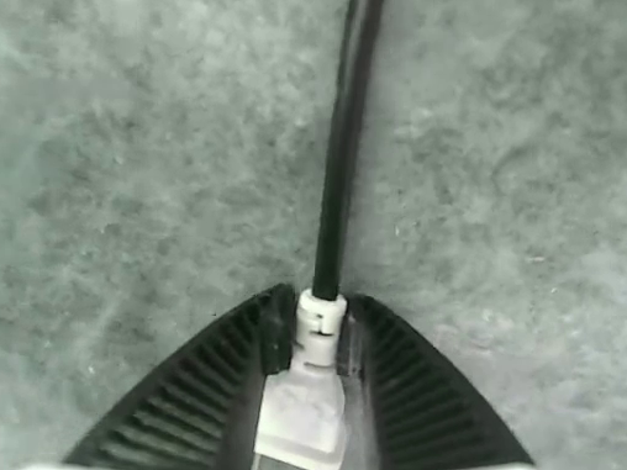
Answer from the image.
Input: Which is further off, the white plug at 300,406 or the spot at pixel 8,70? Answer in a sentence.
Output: Between the white plug at 300,406 and the spot at pixel 8,70, the object deeper in the scene is the white plug at 300,406.
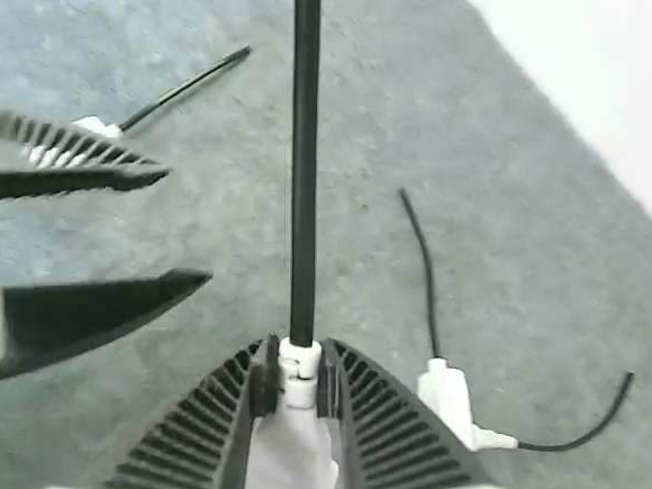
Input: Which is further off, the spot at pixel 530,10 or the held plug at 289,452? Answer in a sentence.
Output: Between the spot at pixel 530,10 and the held plug at 289,452, the object deeper in the scene is the spot at pixel 530,10.
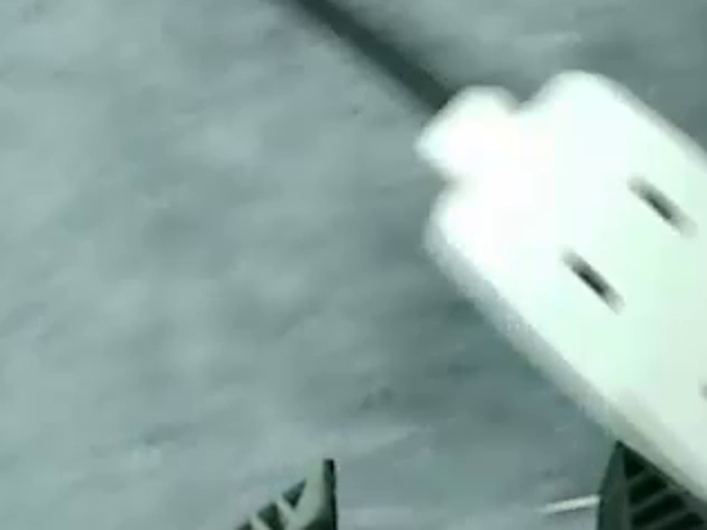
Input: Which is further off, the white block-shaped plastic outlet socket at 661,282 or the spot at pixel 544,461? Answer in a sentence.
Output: Between the white block-shaped plastic outlet socket at 661,282 and the spot at pixel 544,461, the object deeper in the scene is the spot at pixel 544,461.
